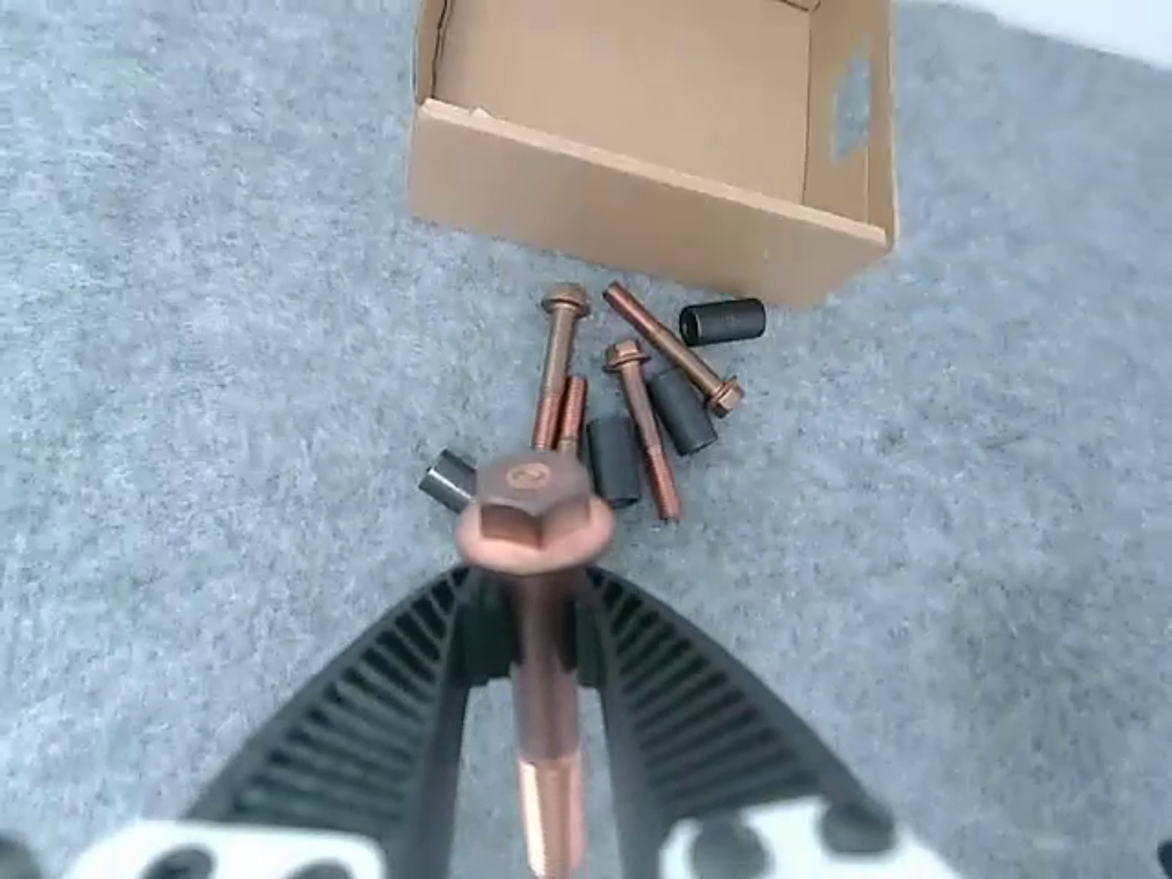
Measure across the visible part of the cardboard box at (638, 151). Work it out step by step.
Physical size: about 19.8 cm
Edge pixels: (411, 151), (892, 151)
Apparent size = 892 - 411 = 481 px
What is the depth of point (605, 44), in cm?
39.7
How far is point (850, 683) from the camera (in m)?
0.34
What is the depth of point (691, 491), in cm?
34.7
